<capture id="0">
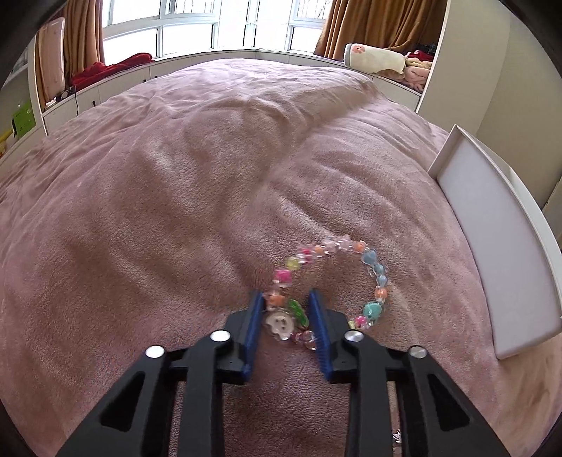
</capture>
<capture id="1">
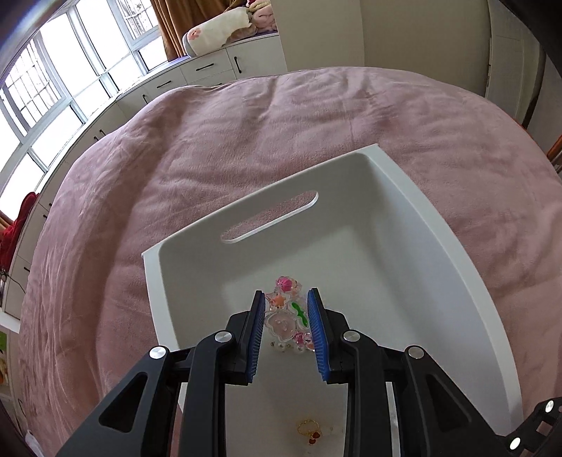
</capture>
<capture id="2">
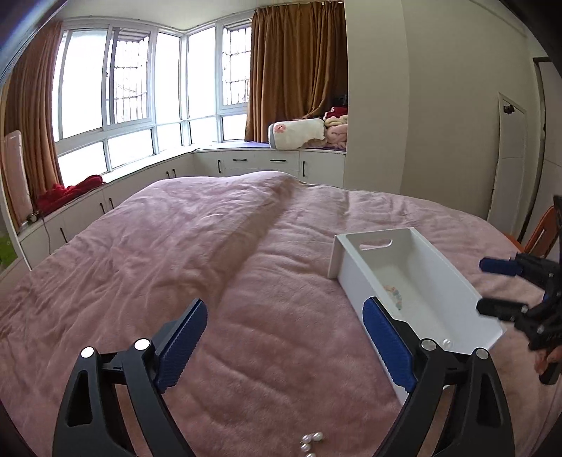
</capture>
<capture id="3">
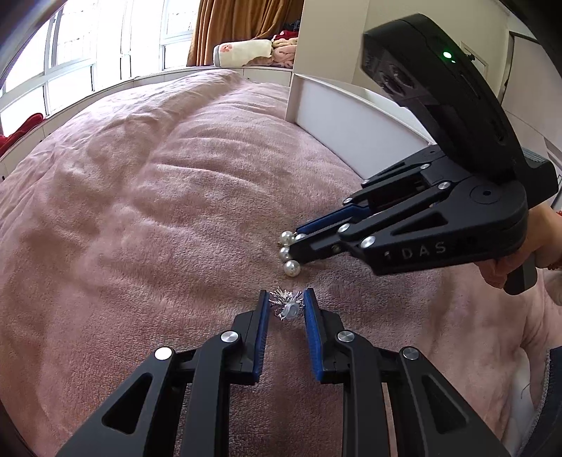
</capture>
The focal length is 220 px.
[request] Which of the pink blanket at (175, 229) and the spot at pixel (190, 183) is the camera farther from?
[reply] The spot at pixel (190, 183)
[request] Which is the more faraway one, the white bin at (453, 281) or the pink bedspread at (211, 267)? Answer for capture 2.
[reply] The pink bedspread
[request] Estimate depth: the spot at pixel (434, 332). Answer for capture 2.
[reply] 28.8 centimeters
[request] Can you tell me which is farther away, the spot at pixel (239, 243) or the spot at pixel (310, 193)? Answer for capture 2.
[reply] The spot at pixel (310, 193)
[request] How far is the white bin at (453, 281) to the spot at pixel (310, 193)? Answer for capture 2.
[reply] 58.9 centimeters
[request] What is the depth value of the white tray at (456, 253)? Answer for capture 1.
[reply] 9.4 centimeters
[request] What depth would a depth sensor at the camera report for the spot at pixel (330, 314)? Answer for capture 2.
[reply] 33.3 centimeters
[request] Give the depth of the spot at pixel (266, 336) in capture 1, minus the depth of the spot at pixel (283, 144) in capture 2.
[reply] -140.7 centimeters
